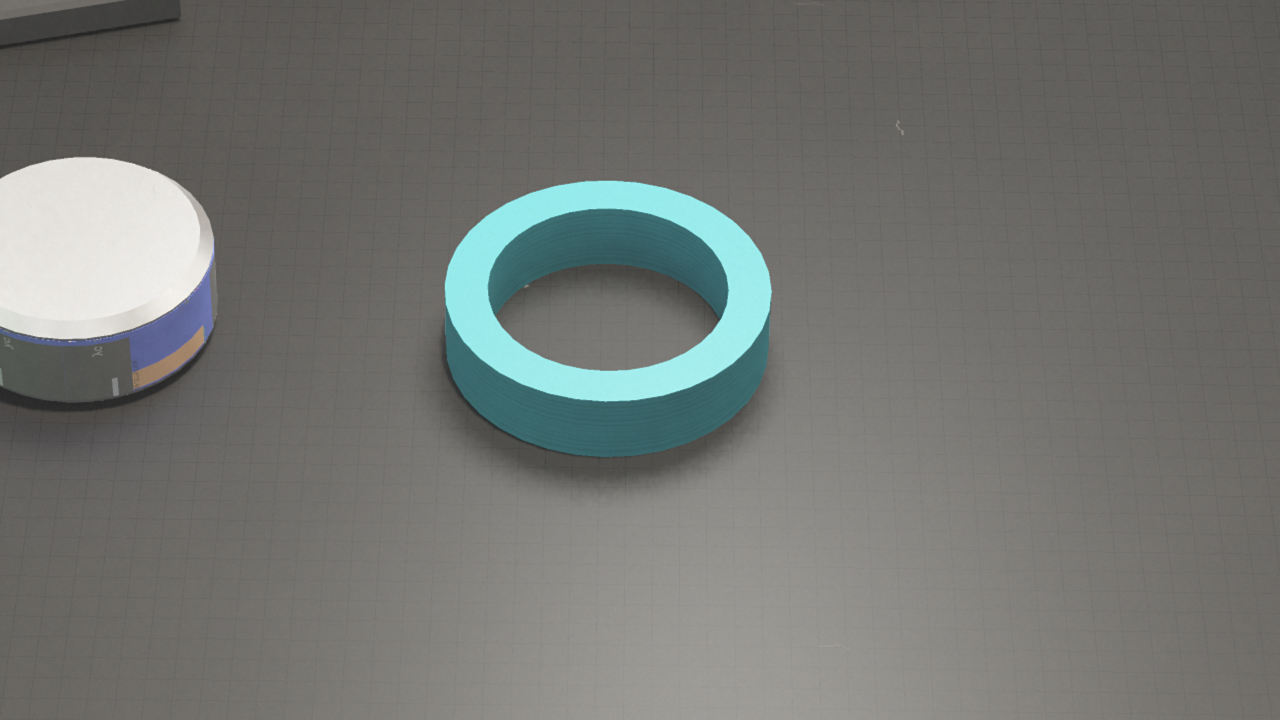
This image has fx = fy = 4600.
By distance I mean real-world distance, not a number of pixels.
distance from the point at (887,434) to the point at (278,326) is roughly 0.2 metres
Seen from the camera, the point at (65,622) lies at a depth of 1.4 metres.
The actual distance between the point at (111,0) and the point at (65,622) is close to 0.3 metres.
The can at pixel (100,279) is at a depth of 1.4 metres.
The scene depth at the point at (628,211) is 1.5 metres.
